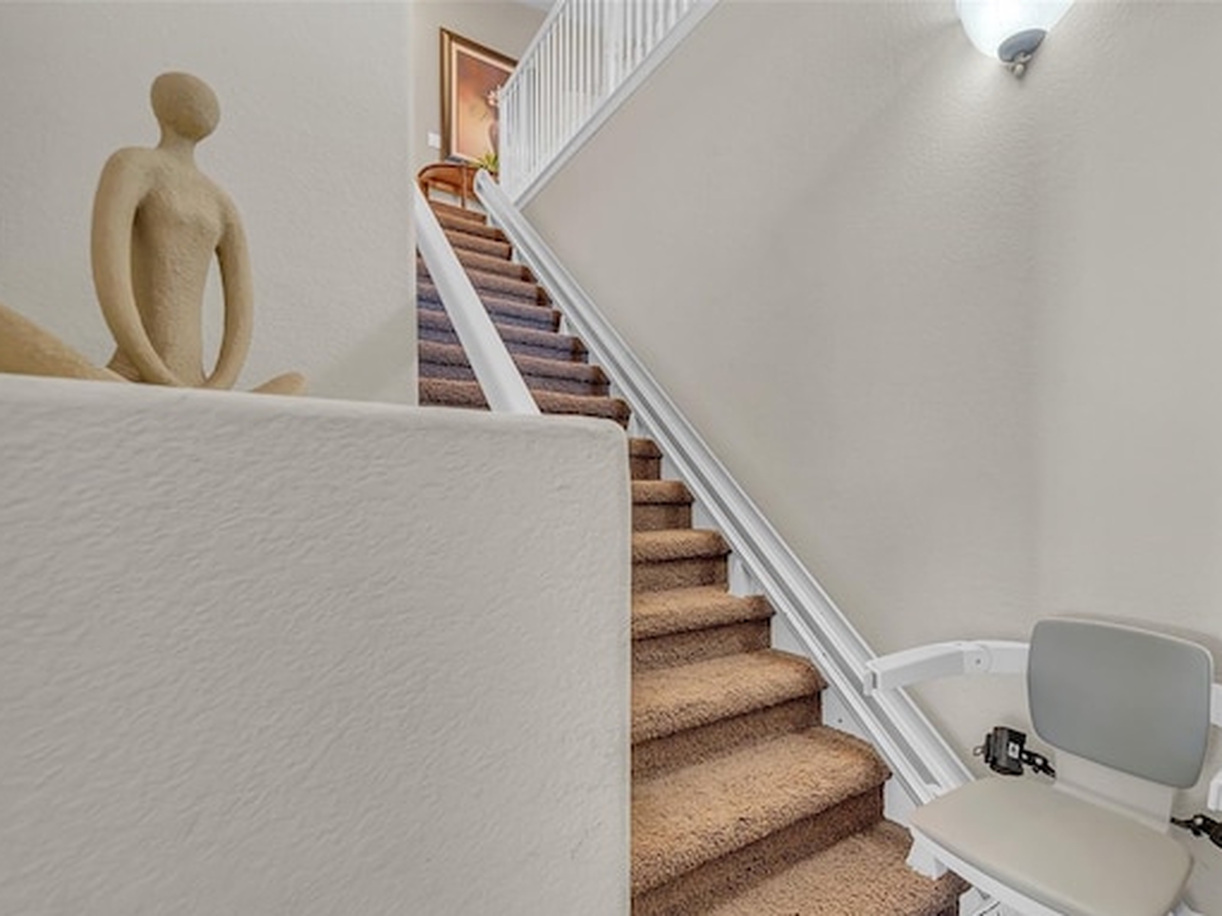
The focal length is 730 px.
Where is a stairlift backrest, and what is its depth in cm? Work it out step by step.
Location: (1122, 699)
Opposite edges: (1031, 654), (1206, 740)
Size in pixels = √((1206 - 1031)² + (740 - 654)²) = 195 px
True size ≈ 34.9 cm
Depth = focal length × true size / size in pixels = 730 × 34.9 / 195 = 130.7 cm
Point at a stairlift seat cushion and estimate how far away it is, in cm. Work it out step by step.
Location: (1060, 852)
Opposite edges: (926, 804), (1180, 895)
Size in pixels = √((1180 - 926)² + (895 - 804)²) = 270 px
True size ≈ 43.3 cm
Depth = focal length × true size / size in pixels = 730 × 43.3 / 270 = 117.1 cm
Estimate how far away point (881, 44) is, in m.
1.811
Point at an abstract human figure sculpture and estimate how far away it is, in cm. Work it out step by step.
Location: (149, 266)
Opposite edges: (89, 376), (216, 99)
Size in pixels = √((216 - 89)² + (376 - 99)²) = 305 px
True size ≈ 36.4 cm
Depth = focal length × true size / size in pixels = 730 × 36.4 / 305 = 87.1 cm
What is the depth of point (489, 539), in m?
0.775
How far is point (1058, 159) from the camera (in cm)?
147.8
